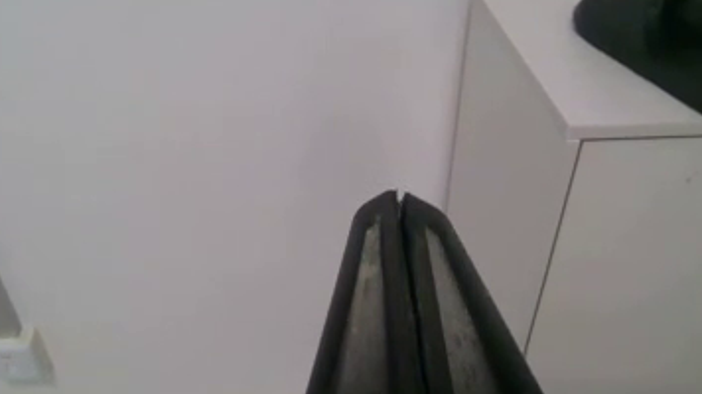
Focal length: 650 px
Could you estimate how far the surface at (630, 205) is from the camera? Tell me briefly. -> 42.1 cm or so.
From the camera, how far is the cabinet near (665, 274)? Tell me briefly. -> 46.7 cm or so.
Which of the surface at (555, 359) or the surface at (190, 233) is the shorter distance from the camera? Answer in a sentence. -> That would be the surface at (555, 359).
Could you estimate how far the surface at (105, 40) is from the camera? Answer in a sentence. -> I'd say 61.7 cm.
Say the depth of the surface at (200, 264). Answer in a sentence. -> It's 79.4 cm away.
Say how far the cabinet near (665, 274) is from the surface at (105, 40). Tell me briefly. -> roughly 52.5 cm
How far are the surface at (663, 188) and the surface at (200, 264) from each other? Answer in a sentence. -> The distance is about 54.8 cm.
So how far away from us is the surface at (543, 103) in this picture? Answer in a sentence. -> The surface at (543, 103) sits about 43.5 cm away.
